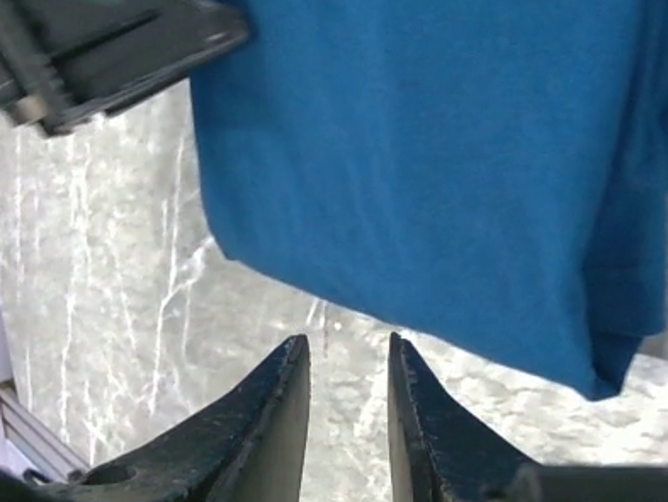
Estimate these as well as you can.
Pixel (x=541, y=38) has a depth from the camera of 18.4 centimeters.
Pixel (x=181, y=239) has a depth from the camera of 43.1 centimeters.
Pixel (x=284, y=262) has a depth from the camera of 30.0 centimeters.
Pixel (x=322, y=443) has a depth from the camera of 37.2 centimeters.
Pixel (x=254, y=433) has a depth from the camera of 9.2 centimeters.
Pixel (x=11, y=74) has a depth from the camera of 26.2 centimeters.
